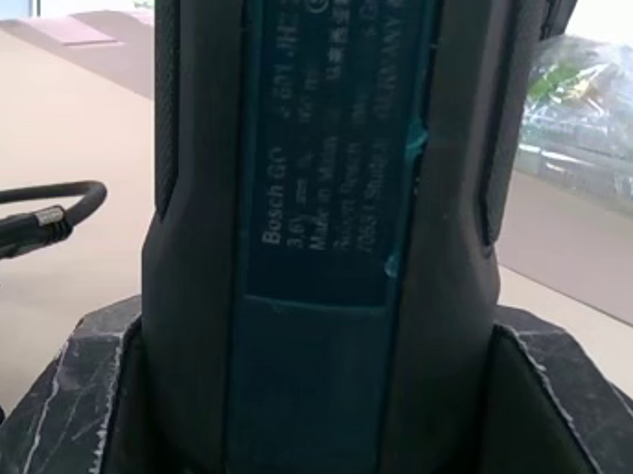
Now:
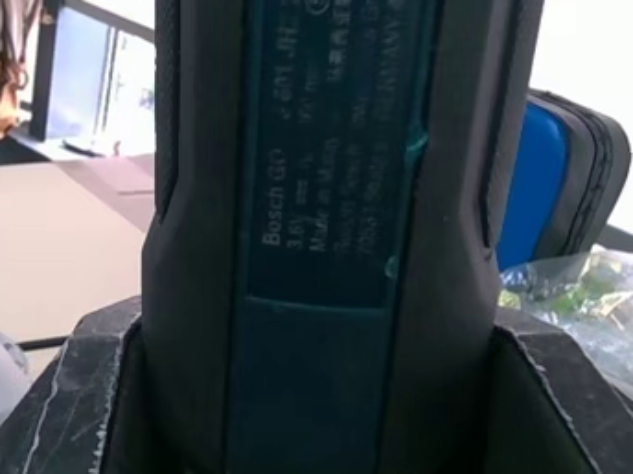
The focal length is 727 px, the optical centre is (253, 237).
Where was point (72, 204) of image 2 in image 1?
[16, 55]
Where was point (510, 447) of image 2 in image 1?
on the gripper
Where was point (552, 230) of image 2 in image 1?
hidden
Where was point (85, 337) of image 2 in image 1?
on the gripper
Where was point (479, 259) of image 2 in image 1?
on the gripper
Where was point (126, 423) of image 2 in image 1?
on the gripper
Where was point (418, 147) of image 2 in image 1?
on the gripper
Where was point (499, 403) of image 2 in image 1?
on the gripper
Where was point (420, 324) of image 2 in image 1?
on the gripper
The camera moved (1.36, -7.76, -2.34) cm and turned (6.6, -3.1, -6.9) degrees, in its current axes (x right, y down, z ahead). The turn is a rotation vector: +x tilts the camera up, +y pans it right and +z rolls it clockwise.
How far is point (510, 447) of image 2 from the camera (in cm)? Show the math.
Match in image 1: it moves with the camera, so can't triangulate
Depth by eye ≈ 7.2 cm
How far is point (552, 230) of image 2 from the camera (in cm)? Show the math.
Match in image 1: hidden, so can't triangulate
Depth by eye ≈ 62.0 cm
